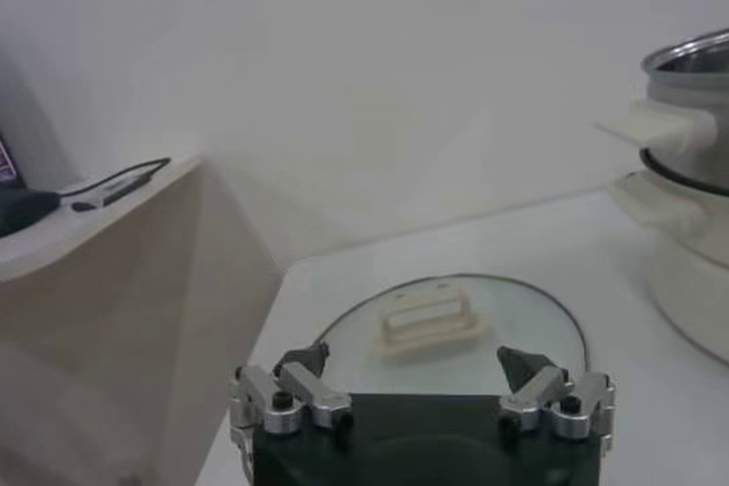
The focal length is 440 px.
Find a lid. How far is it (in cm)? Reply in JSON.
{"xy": [414, 343], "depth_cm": 40.0}
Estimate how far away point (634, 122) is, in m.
0.30
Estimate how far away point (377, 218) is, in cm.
68.1
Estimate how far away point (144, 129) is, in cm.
61.5
